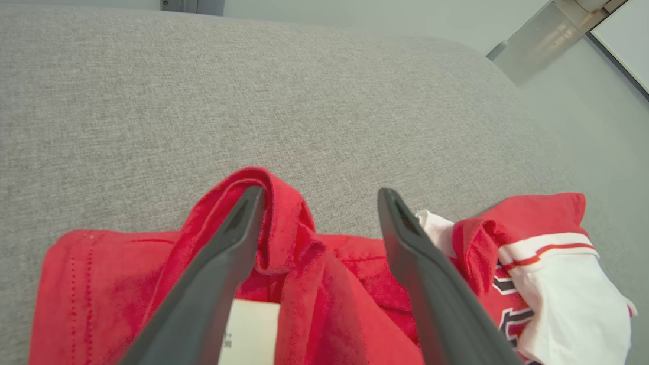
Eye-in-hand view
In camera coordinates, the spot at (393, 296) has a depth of 14.3cm.
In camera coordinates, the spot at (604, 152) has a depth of 169.7cm.
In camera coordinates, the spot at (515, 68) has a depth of 175.7cm.
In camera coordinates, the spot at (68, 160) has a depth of 12.7cm.
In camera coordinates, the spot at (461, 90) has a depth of 35.2cm.
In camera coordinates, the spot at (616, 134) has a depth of 190.7cm.
